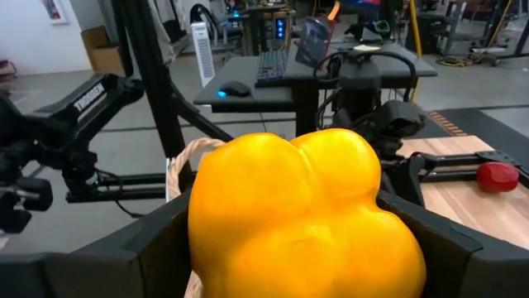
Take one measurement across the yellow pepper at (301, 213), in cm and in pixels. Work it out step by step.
Real span ≈ 5.8 cm
Edges: (188, 213), (390, 213)
Span in the image = 390 − 188 = 202 px
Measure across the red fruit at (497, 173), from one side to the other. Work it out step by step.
Real span ≈ 6.0 cm
Edges: (497, 162), (497, 192)
Span in the image = 192 − 162 = 30 px
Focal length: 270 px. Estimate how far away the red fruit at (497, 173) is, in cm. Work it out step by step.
Distance = focal length × real span / span in the image = 270 × 6.0 / 30 = 54.0 cm
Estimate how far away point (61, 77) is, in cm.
453.0
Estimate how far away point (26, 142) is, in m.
0.49
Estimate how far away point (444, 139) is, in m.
0.73
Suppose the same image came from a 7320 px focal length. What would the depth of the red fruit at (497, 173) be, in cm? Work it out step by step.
Distance = focal length × real span / span in the image = 7320 × 6.0 / 30 = 1464.0 cm
